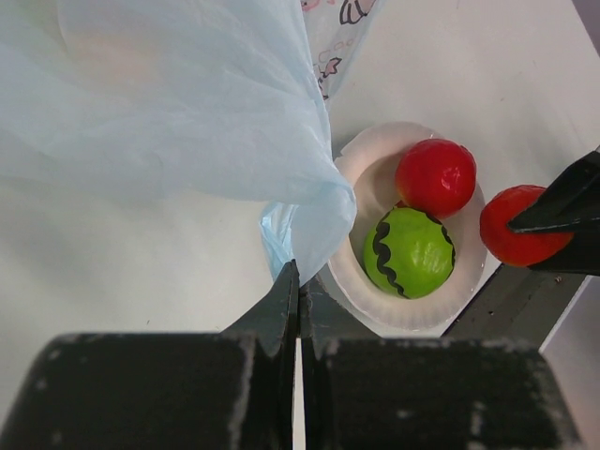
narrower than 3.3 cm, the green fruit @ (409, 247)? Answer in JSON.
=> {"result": false}
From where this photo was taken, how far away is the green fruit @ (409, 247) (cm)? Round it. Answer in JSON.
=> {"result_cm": 31}
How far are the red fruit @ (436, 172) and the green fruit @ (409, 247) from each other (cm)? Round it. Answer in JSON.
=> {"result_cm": 8}
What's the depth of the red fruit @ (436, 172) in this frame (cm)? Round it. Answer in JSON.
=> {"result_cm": 33}
